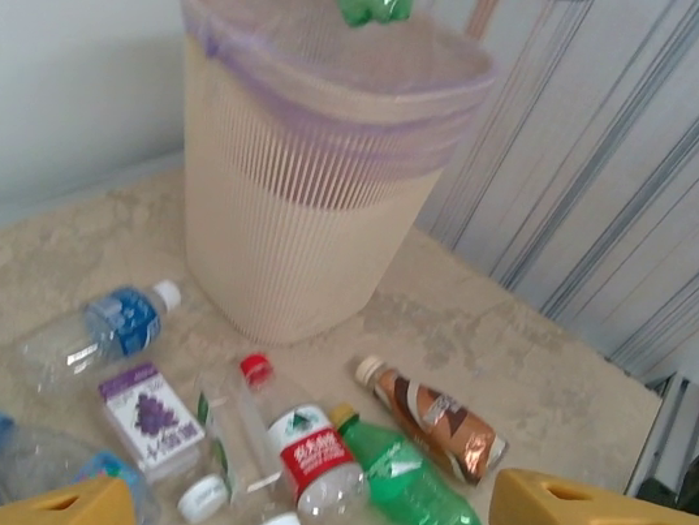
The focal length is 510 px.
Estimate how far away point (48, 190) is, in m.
0.68
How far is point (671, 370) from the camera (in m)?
0.69
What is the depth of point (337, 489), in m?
0.40
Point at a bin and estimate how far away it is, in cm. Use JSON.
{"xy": [296, 222], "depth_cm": 43.7}
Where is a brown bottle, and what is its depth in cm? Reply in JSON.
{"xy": [436, 420], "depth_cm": 48.1}
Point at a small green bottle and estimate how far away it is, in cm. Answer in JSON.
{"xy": [406, 482], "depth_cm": 42.7}
